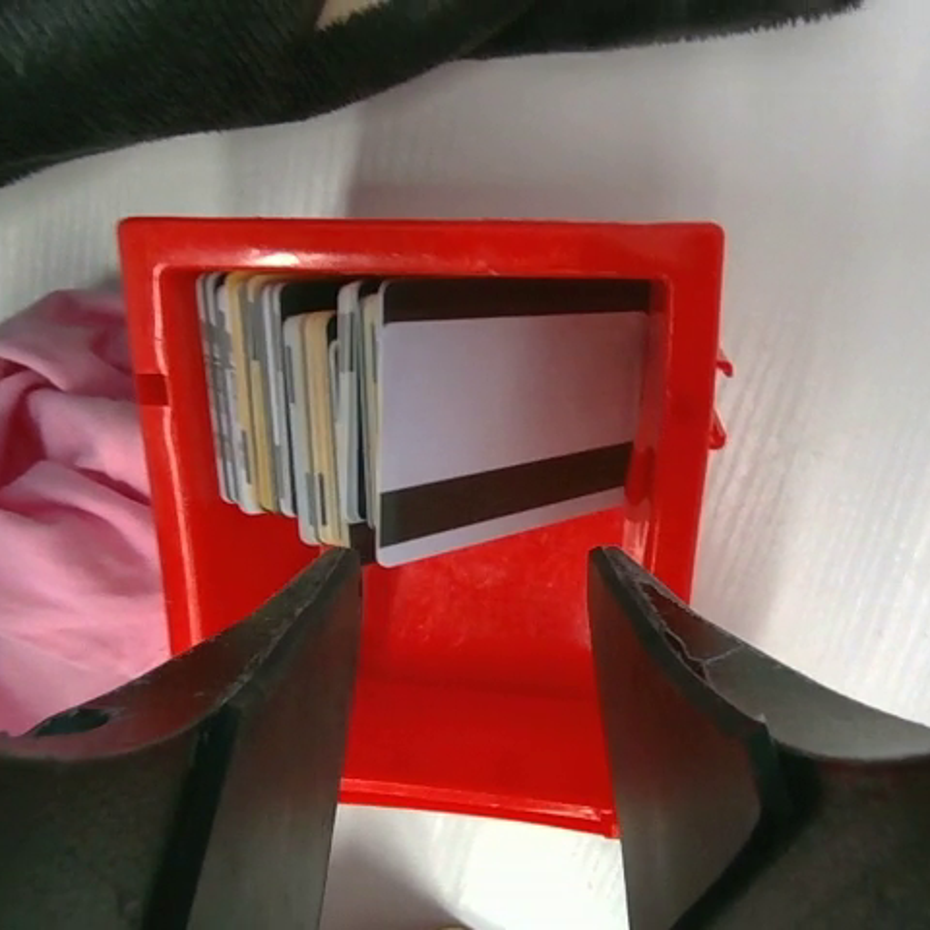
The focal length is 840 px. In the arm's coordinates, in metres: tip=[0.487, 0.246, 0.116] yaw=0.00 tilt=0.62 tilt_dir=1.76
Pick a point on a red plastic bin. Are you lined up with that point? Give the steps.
Red plastic bin: at (475, 735)
Where the gripper would land if lowered vertically: (495, 498)
Error right in the image ≈ -0.011 m
Error up in the image ≈ -0.095 m
Image right, in the arm's axes = (cos(yaw), sin(yaw)) = (cos(0.00), sin(0.00)) = (1.000, 0.000)
Image up, in the arm's axes = (-sin(yaw), cos(yaw)) = (0.000, 1.000)
Move = error right × image right + error up × image up = -0.011 × (1.000, 0.000) + (-0.095) × (0.000, 1.000) = (-0.011, -0.095) m
Goal = tip + move = (0.487, 0.246) + (-0.011, -0.095) = (0.476, 0.151) m
Length of the move = √((-0.011)² + (-0.095)²) = 0.096 m
Lined up (within 0.02 m)? 0.096 ≥ 0.02, so no
